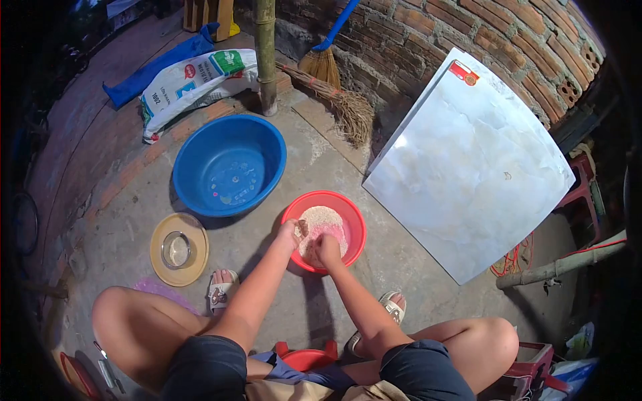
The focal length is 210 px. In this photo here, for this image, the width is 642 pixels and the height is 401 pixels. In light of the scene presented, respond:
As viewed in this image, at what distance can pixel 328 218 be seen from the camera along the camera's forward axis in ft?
2.365

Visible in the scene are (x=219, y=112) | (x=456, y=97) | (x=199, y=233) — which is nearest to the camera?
(x=456, y=97)

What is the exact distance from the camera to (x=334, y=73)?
89.1 centimetres

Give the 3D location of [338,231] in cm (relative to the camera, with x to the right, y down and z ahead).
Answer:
(4.5, 11.2, 71.0)

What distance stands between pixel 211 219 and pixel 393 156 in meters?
0.682

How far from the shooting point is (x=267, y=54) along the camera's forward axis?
21.66 inches

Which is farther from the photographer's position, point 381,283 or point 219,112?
point 219,112

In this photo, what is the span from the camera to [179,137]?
703 millimetres

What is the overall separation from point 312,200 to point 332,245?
0.180 m

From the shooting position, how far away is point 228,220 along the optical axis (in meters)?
0.669

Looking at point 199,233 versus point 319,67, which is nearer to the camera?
point 199,233

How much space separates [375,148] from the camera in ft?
2.812

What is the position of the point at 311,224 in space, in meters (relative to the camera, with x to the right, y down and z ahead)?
(-0.049, 0.086, 0.702)

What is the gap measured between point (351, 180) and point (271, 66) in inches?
20.99

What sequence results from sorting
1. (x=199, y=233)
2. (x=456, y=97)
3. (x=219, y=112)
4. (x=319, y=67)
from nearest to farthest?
(x=456, y=97) → (x=199, y=233) → (x=219, y=112) → (x=319, y=67)

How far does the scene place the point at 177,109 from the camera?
678mm

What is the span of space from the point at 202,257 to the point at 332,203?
49.3 centimetres

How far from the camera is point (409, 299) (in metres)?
0.630

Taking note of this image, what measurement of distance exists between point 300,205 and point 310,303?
1.059 ft

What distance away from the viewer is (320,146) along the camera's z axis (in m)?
0.844

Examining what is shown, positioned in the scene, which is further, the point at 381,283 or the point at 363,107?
the point at 363,107

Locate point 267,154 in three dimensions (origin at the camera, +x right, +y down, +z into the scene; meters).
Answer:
(-0.232, -0.177, 0.785)

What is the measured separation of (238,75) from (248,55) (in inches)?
5.87
